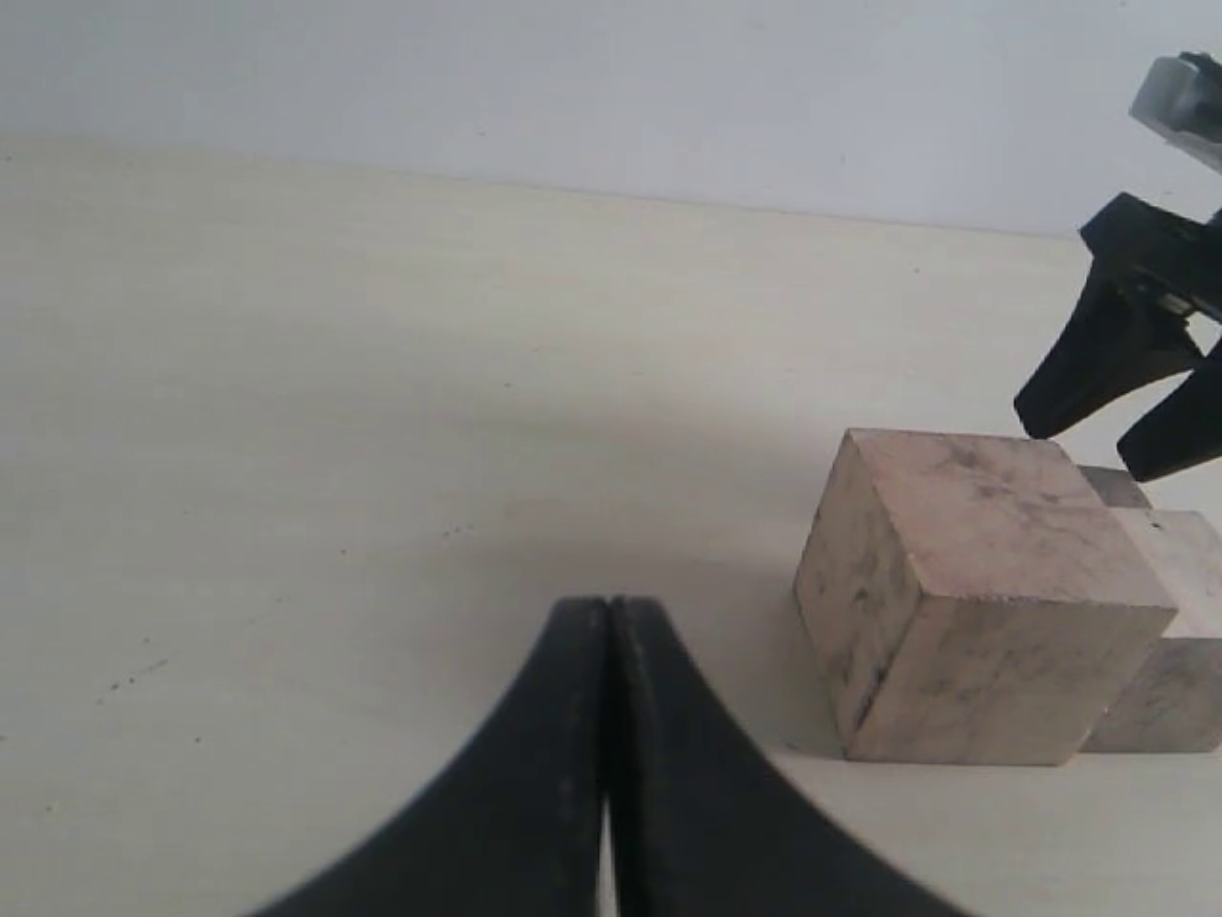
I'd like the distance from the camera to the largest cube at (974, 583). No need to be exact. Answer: around 11 inches
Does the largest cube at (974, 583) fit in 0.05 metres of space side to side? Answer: no
